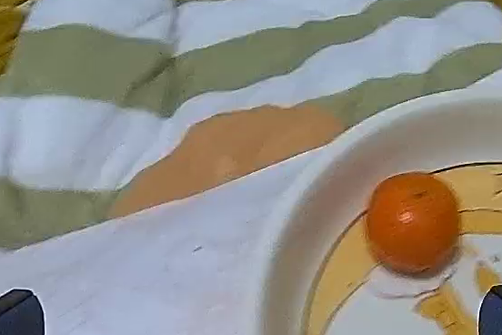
**Estimate how far from the lens the mandarin located at [415, 221] is. Answer in millimetres. Leave out the unit.**
234

**Can the hand, opened 25 mm, get around the mandarin located at [415, 221]? Yes or no?**
no

**Find the distance between the plate located at [308, 233] and the camera. Answer in millimetres. Leave out the unit.**
241

**need distance the plate located at [308, 233] to the mandarin located at [415, 221]
Answer in millimetres. Leave out the unit.**
38

